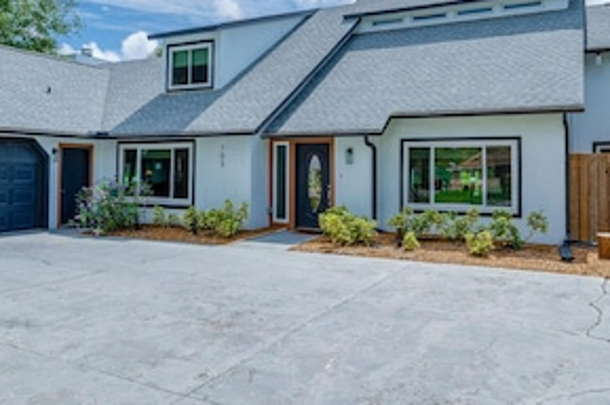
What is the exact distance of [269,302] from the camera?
758cm

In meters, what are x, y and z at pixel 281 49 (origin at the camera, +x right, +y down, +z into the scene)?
(-0.75, -4.86, 16.74)

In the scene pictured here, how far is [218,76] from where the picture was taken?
16.2 m

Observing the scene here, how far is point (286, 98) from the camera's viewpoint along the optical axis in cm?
1424

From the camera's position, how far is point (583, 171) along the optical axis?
11.8 meters

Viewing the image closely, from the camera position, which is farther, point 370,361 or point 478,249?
point 478,249

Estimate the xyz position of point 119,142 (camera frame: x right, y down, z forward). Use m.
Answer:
(-5.51, -1.87, 16.05)

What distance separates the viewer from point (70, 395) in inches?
183

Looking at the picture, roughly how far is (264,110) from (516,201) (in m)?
6.31

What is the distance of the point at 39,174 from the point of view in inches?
598

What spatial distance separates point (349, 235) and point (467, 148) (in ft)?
10.9

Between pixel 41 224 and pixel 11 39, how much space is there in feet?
55.8

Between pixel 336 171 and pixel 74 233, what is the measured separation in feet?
23.5

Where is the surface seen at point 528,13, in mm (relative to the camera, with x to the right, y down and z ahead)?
(5941, -5107, 14332)

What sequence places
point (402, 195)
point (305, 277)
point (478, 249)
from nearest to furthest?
point (305, 277) → point (478, 249) → point (402, 195)

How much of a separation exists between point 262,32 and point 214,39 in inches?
62.3

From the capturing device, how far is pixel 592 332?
251 inches

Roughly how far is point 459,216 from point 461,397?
26.6 ft

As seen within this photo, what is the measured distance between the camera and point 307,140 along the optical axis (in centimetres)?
1395

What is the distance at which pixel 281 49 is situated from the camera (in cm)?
1674

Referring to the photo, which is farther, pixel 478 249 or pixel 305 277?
pixel 478 249

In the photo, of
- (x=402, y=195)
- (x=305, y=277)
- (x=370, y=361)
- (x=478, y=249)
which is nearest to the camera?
(x=370, y=361)
